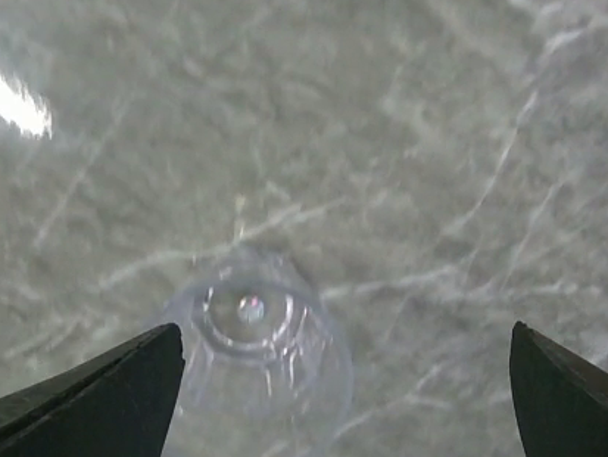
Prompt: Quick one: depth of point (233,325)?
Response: 30.4 centimetres

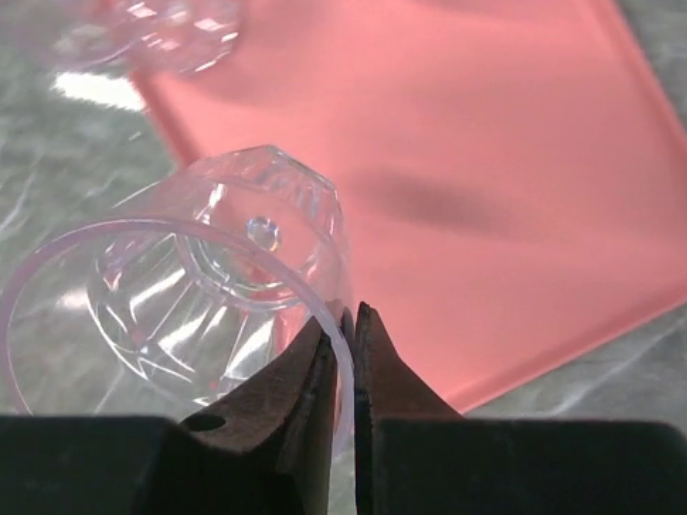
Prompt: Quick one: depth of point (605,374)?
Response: 28.8 centimetres

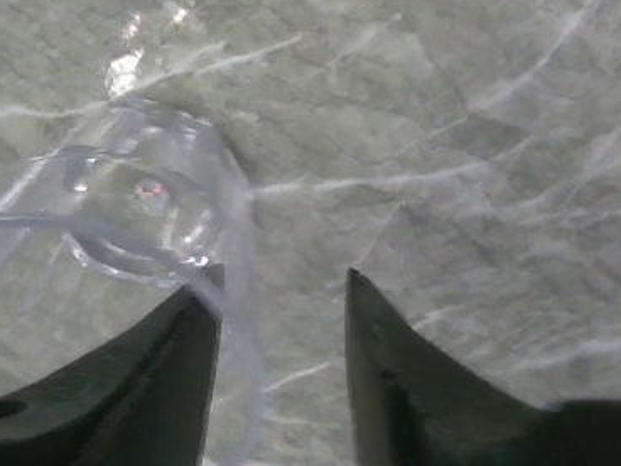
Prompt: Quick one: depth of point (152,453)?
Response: 9.2 centimetres

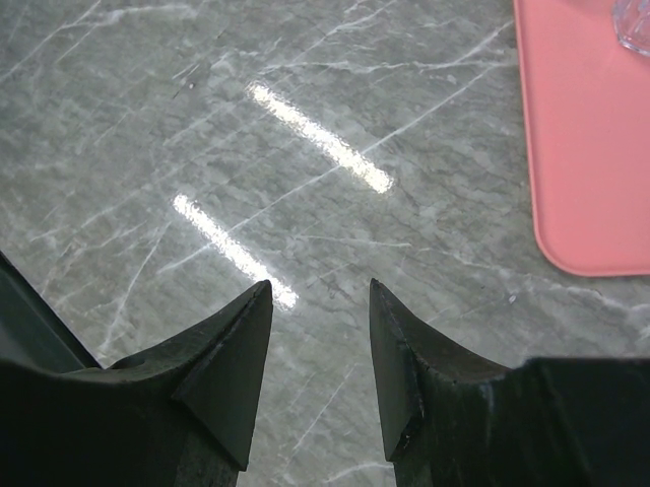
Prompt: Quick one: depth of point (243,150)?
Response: 34.9 centimetres

